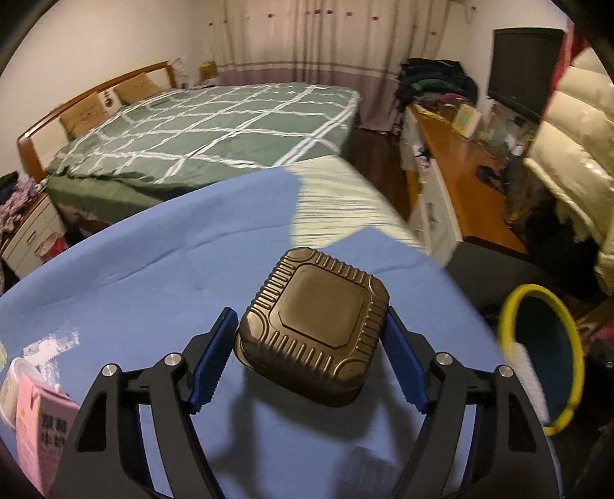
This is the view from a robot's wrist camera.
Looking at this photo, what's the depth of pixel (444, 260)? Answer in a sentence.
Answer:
I'd estimate 58.9cm.
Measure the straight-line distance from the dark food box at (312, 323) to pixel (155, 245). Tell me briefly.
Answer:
Around 16.1cm.
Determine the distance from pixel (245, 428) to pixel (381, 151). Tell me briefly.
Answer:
Roughly 249.3cm.
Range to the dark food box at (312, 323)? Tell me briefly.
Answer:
About 9.3cm from the camera.
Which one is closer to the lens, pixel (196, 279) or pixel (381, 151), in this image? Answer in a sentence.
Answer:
It looks like pixel (196, 279) is nearer.
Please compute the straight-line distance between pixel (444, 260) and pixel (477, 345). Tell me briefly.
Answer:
Looks like 52.8cm.
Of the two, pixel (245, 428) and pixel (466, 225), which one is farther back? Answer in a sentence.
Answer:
Pixel (466, 225) is deeper.
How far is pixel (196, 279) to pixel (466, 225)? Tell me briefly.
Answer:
Straight line: 61.9cm.
